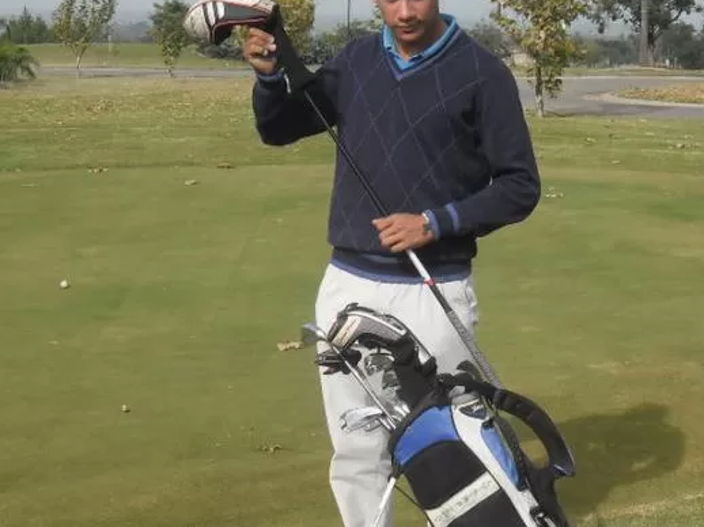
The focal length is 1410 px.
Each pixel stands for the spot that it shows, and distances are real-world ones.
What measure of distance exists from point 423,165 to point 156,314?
4.37 metres

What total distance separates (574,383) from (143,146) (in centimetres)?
1165

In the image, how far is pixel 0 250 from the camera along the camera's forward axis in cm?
1008

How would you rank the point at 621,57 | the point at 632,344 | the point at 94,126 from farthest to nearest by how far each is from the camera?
the point at 621,57, the point at 94,126, the point at 632,344

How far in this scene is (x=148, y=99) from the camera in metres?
33.7

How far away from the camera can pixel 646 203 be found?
477 inches

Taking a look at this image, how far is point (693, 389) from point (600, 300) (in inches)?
71.6

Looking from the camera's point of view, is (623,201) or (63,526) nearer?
(63,526)

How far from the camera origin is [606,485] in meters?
5.43

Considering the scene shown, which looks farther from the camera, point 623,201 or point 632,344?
point 623,201

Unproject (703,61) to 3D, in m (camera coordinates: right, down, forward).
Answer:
(17.15, -9.86, 68.36)

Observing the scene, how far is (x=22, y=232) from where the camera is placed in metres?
10.8

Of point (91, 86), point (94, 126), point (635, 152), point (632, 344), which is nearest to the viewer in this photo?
point (632, 344)

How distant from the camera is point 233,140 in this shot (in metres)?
18.5

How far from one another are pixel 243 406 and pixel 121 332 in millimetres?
1588

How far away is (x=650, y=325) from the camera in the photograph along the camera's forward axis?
7766 mm

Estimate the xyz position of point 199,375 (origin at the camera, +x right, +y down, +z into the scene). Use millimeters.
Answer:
(-736, 542, 6859)

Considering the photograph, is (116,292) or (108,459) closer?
(108,459)

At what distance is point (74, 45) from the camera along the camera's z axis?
56154 mm

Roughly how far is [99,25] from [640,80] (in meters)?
23.2

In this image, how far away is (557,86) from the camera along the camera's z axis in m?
25.9

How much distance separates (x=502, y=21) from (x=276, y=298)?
56.1ft

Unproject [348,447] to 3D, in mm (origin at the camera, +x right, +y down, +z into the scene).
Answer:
(-10, 538, 4118)
